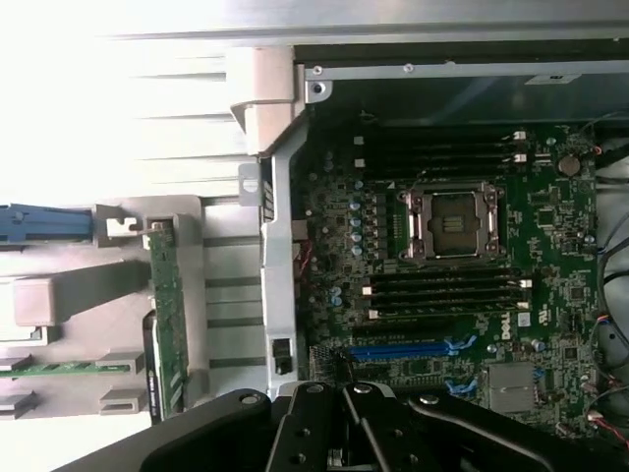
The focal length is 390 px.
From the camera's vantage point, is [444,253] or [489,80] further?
[444,253]

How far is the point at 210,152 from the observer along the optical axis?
374 mm

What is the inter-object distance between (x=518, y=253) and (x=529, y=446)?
0.325m

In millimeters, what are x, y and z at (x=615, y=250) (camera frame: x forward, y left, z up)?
(347, -274, -9)

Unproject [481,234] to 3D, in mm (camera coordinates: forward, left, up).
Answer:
(360, -156, 6)

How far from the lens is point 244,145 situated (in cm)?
37.5

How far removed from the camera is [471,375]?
369 millimetres

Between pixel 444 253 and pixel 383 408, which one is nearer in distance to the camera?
pixel 383 408

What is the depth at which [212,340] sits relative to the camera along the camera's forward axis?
37.9 cm

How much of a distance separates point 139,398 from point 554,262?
41.2 cm

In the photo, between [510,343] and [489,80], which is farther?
[510,343]

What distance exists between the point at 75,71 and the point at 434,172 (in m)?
0.358

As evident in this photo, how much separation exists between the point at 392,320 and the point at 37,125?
1.274 feet

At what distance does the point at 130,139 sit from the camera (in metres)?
0.372

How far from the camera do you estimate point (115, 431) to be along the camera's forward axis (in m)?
0.377

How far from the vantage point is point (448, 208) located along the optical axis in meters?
0.361

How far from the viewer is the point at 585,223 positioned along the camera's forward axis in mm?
368

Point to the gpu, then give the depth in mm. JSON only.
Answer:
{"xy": [167, 329], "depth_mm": 311}
